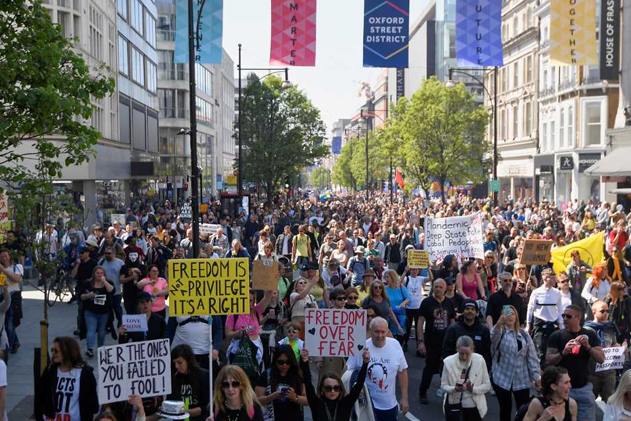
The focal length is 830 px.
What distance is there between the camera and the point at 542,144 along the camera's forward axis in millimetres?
55719

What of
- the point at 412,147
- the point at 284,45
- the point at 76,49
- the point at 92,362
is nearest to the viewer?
the point at 92,362

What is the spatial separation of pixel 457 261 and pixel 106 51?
114ft

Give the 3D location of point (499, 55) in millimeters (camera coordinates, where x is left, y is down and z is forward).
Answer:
(-6383, -5375, 28668)

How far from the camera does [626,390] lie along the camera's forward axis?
6.41m

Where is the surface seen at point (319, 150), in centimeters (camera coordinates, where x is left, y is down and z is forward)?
(-35, -461, 6414)

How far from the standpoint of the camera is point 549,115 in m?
53.4

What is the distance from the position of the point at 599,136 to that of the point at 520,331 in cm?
4124

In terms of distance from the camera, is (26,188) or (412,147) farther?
(412,147)

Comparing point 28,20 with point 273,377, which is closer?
point 273,377

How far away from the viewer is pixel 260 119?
62012 mm

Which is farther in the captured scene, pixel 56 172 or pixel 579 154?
pixel 579 154

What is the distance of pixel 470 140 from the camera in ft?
176

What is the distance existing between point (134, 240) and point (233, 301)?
7871 millimetres

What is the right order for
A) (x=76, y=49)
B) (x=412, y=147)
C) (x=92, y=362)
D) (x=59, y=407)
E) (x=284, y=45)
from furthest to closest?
(x=412, y=147) > (x=76, y=49) > (x=284, y=45) > (x=92, y=362) > (x=59, y=407)

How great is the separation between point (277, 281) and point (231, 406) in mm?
6205

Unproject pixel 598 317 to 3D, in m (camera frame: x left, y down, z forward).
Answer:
(-3.33, 1.26, 9.68)

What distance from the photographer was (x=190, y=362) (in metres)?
7.35

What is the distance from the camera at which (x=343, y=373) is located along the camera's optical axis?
27.3 ft

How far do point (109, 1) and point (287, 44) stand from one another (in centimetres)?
2620

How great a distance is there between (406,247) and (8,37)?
1198 cm

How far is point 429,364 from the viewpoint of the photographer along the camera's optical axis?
11189 mm

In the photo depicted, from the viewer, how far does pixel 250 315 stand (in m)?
10.1
